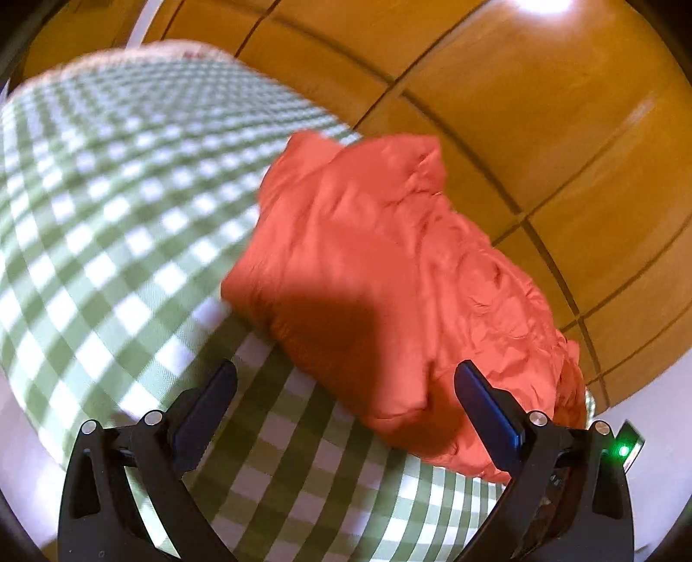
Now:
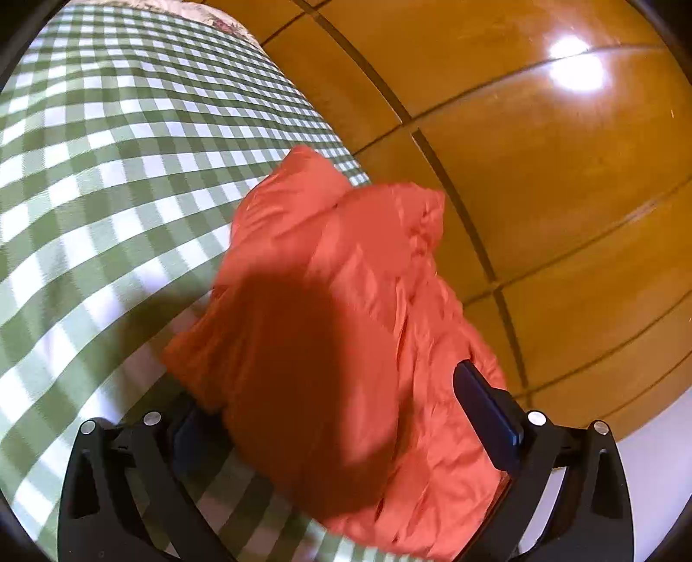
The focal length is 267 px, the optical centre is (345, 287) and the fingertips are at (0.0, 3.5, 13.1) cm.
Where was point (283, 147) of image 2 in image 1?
[287, 136]
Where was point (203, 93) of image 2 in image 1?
[203, 114]
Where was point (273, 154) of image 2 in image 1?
[279, 144]
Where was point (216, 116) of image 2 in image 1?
[222, 129]
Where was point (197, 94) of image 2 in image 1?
[199, 116]
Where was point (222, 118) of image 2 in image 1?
[227, 129]
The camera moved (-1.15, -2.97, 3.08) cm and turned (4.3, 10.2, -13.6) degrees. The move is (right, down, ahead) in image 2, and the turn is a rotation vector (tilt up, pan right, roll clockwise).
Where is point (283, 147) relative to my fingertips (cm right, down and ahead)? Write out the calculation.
Match in image 1: (287, 136)
Lens distortion: too large to triangulate
Depth ≈ 26.5 cm
Right of the camera ≈ -7.0 cm
Down from the camera ≈ -15.9 cm
Offset = (right, down, depth) − fingertips = (-7.0, -15.9, 26.5) − (0.0, 3.5, 13.1) = (-7.0, -19.4, 13.4) cm
Would closing now pinch that exact spot? no
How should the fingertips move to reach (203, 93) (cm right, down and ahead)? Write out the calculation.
Match in image 1: (203, 114)
Lens distortion: too large to triangulate
Depth ≈ 17.9 cm
Right of the camera ≈ -13.8 cm
Down from the camera ≈ -18.9 cm
Offset = (right, down, depth) − fingertips = (-13.8, -18.9, 17.9) − (0.0, 3.5, 13.1) = (-13.8, -22.4, 4.8) cm
Would closing now pinch that exact spot? no
